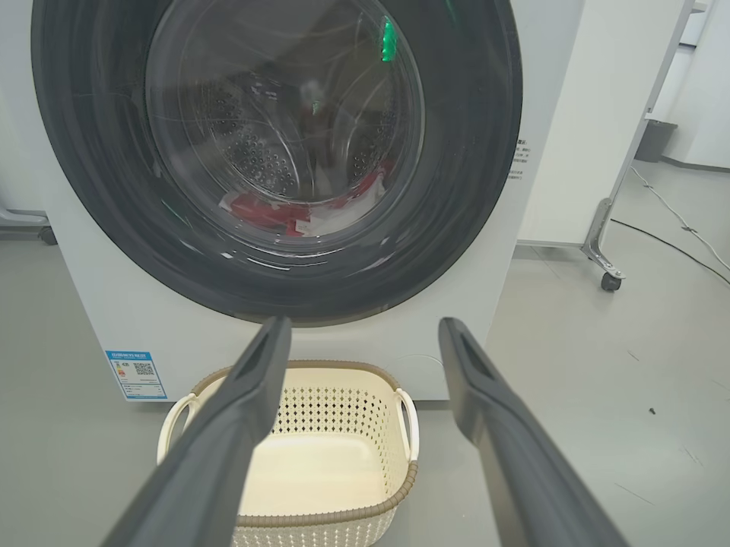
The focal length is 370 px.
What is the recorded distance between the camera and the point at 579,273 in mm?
1159

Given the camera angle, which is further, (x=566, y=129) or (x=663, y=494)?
(x=566, y=129)

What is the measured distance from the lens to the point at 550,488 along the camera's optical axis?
0.055m

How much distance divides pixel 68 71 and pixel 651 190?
2.631m

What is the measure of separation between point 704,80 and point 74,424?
3.760 m

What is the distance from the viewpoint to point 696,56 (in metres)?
2.447

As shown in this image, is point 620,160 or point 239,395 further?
point 620,160

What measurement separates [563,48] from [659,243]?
56.70 inches

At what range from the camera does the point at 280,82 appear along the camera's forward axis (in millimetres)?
432

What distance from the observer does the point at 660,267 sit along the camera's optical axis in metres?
1.249

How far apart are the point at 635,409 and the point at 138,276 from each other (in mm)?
891

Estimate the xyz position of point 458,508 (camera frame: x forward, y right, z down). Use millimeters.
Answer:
(503, 134, 336)

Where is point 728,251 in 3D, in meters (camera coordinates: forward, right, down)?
(1.414, 1.465, -0.094)

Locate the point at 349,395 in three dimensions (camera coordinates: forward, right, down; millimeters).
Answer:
(561, -23, 189)

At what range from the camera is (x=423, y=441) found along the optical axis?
597mm

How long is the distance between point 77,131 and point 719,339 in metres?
1.359

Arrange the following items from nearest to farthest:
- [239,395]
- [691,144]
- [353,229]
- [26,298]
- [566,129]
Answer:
[239,395] < [353,229] < [26,298] < [566,129] < [691,144]

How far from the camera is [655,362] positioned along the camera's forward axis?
0.814m

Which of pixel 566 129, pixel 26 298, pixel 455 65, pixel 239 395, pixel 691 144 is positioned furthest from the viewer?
pixel 691 144

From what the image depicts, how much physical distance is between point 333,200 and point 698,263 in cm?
150.4

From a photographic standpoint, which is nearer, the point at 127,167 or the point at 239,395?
the point at 239,395

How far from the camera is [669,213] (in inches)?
69.32

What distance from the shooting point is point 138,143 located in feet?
1.327
